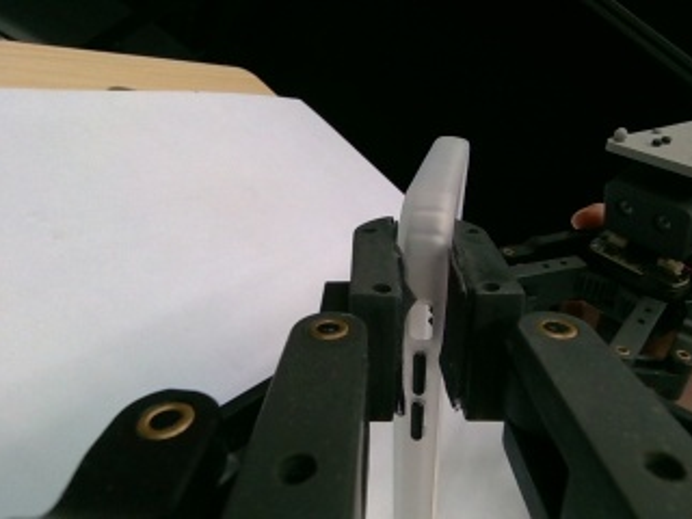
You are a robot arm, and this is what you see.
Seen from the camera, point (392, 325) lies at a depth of 3 inches.
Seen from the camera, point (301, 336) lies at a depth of 3 inches.
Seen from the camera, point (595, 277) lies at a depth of 8 inches.
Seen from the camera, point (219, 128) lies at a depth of 19 inches.
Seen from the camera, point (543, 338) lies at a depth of 3 inches.
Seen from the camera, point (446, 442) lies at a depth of 14 inches.
